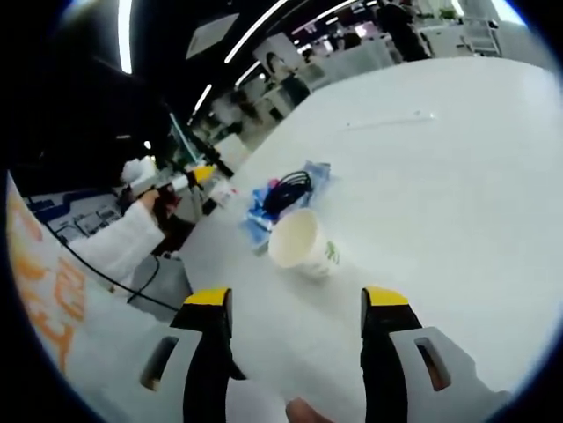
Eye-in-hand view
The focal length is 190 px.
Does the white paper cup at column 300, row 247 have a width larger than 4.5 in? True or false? False
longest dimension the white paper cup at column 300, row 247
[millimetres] Along its longest axis, the white paper cup at column 300, row 247 measures 85 mm.
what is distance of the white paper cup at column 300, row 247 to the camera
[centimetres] Along the camera's viewing axis, the white paper cup at column 300, row 247 is 21.0 cm out.
